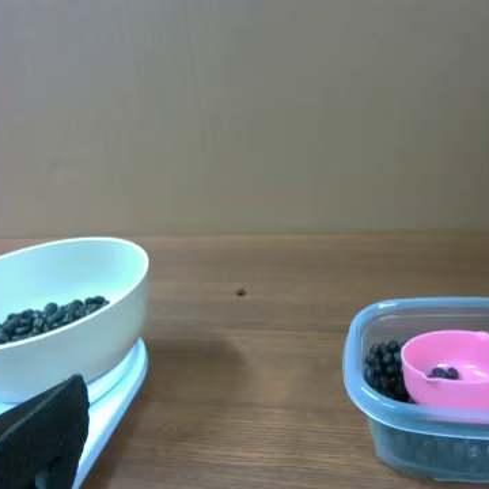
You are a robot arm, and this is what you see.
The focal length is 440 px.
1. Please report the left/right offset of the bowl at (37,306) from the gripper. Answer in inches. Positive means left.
+9.7
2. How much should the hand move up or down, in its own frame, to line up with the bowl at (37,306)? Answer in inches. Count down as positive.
+5.8
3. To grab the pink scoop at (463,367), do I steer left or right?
right
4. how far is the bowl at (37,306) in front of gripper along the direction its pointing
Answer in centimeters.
26.9
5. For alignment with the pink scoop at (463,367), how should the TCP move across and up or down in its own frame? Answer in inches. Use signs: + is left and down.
[-4.4, +5.3]
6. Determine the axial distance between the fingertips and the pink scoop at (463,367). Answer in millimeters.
173
